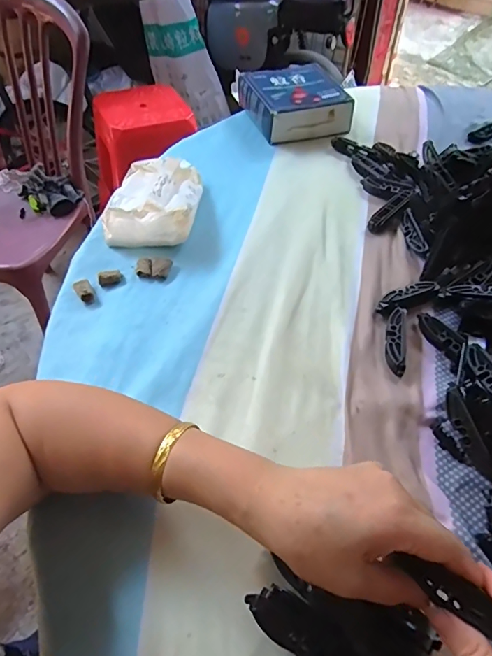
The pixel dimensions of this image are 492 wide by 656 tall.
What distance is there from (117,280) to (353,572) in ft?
1.22

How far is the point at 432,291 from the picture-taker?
48.6 centimetres

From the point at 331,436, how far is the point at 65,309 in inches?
11.77

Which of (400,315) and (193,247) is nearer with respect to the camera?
(400,315)

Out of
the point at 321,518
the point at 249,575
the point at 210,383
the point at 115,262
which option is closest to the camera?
the point at 321,518

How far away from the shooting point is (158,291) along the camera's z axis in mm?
477

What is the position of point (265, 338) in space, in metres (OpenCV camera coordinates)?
(0.020, 0.010, 0.442)

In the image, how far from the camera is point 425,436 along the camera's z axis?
15.03 inches

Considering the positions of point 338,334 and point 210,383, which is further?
point 338,334

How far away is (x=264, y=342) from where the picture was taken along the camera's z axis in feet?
1.44

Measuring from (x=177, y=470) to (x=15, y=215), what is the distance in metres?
1.19

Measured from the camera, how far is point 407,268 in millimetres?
518

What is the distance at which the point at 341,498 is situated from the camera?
23.6cm

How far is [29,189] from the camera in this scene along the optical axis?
1.22 metres

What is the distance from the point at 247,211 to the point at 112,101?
4.039 ft

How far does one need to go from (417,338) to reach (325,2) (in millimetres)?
2095

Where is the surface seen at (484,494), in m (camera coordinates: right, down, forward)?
(0.190, 0.133, 0.351)

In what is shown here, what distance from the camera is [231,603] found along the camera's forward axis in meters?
0.30

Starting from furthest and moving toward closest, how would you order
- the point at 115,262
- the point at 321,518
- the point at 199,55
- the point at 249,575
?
the point at 199,55
the point at 115,262
the point at 249,575
the point at 321,518

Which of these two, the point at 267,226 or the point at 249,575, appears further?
the point at 267,226

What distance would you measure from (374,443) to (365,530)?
5.77 inches

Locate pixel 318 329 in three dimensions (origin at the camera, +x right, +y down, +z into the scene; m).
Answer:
(0.074, 0.001, 0.451)

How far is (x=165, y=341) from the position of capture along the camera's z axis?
433 millimetres
